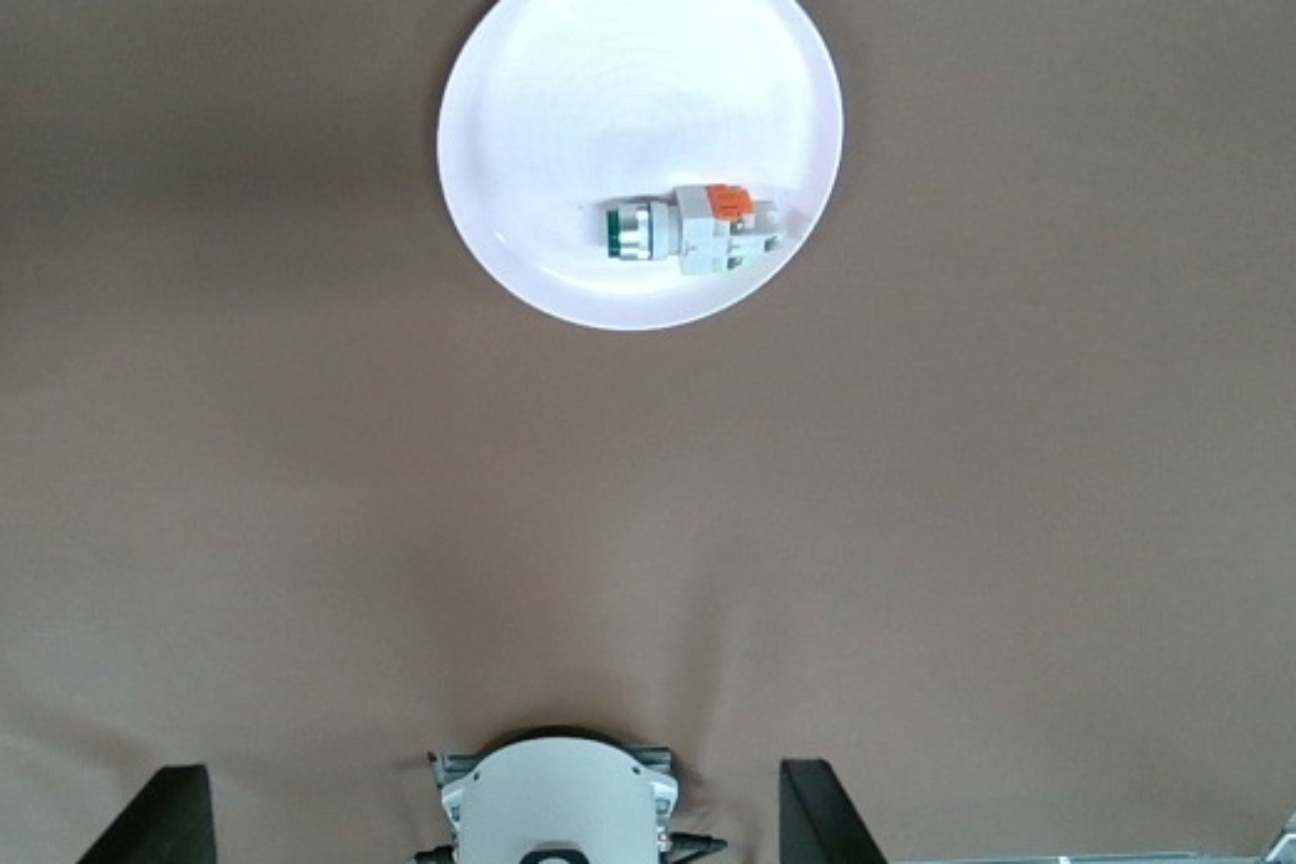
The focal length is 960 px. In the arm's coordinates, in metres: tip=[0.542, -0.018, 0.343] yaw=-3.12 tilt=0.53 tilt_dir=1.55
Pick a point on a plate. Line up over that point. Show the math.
Plate: pixel (644, 68)
Going straight down, the gripper lands at: (543, 106)
Offset right in the picture ≈ 0.044 m
Offset up in the picture ≈ 0.017 m
Picture right, in the arm's axes = (cos(yaw), sin(yaw)) = (cos(-3.12), sin(-3.12)) = (-1.000, -0.022)
Picture up, in the arm's axes = (-sin(yaw), cos(yaw)) = (0.022, -1.000)
Move = offset right · picture right + offset up · picture up = 0.044 · (-1.000, -0.022) + 0.017 · (0.022, -1.000) = (-0.044, -0.018) m
Goal = tip + move = (0.542, -0.018) + (-0.044, -0.018) = (0.498, -0.036) m
Distance to move = √((-0.044)² + (-0.018)²) = 0.048 m
Lined up before the move (within 0.02 m)? 0.048 ≥ 0.02, so no
